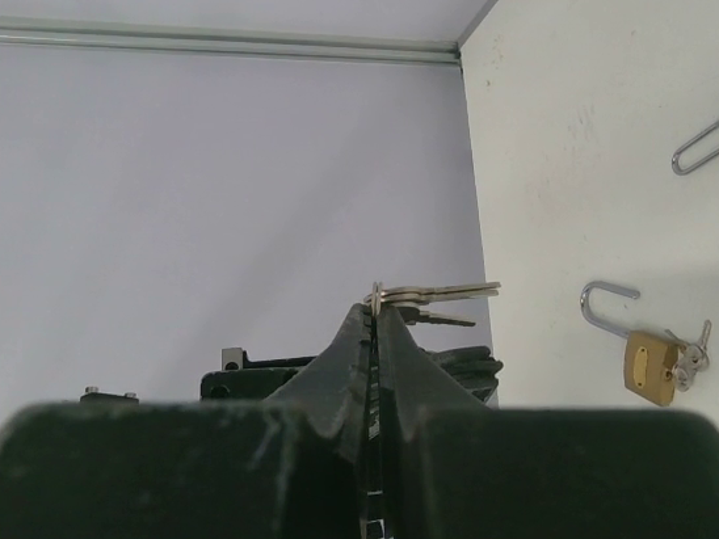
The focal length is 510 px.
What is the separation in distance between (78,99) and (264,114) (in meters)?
0.270

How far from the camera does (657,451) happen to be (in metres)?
0.032

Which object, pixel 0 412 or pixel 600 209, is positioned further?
pixel 0 412

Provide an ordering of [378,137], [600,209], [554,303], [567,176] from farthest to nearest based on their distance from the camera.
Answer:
1. [378,137]
2. [554,303]
3. [567,176]
4. [600,209]

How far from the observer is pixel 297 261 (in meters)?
0.802

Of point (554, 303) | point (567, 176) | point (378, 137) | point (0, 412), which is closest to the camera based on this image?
point (567, 176)

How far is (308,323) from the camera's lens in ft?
2.610

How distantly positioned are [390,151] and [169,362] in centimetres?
47.9

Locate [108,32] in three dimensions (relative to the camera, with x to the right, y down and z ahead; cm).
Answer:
(-37.8, -35.7, 76.9)

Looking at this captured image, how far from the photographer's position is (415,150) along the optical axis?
870 mm

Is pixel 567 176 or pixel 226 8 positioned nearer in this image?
pixel 567 176

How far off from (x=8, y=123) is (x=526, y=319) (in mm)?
776

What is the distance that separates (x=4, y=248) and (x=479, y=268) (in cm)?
71.3

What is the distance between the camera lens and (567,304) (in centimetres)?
57.8

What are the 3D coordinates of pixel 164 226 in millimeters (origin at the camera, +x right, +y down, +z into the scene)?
(-288, -64, 766)

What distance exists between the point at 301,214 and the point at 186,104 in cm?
24.4

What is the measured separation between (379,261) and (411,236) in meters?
0.070

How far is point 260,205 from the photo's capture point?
800 millimetres

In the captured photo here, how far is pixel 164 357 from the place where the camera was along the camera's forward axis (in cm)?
74.5

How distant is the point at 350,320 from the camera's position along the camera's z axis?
130 millimetres

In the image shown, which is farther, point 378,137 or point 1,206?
point 378,137

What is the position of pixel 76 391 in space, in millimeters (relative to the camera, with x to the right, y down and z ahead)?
(-388, 167, 716)

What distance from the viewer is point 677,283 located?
0.424 metres
